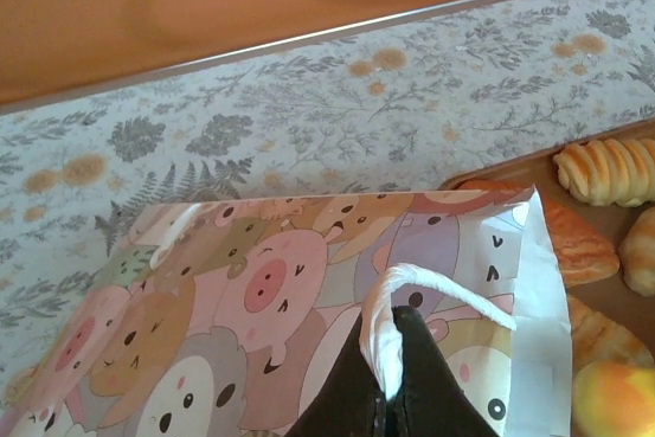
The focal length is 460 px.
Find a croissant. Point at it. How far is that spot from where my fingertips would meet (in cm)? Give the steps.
Where the fingertips would meet: pixel (387, 327), depth ≈ 9.6 cm
Croissant: pixel (628, 172), depth ≈ 41.6 cm
Ahead = object depth - fingertip depth = 41.6 - 9.6 = 32.0 cm
Right of the fingertips ≈ 22.4 cm
Down from the fingertips ≈ -2.9 cm
Total distance = √(ahead² + right² + down²) = √(32.0² + 22.4² + (-2.9)²) = 39.2 cm
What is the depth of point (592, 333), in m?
0.328
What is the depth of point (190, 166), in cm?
46.9
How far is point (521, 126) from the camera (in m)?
0.506
